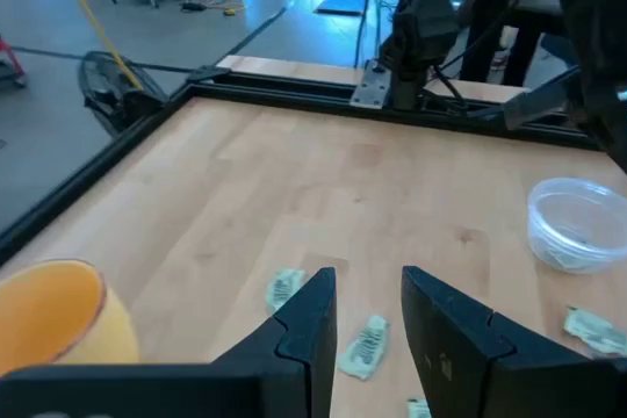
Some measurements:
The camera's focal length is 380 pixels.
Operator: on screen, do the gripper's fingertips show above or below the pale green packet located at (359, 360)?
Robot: above
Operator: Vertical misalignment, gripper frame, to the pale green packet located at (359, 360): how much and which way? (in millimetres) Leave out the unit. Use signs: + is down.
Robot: 168
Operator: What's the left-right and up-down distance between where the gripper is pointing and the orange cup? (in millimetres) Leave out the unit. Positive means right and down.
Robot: (-212, 105)
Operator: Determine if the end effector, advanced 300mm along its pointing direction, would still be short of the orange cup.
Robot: no
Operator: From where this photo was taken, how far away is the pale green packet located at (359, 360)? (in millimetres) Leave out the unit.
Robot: 314
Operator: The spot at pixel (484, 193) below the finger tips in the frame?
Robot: no
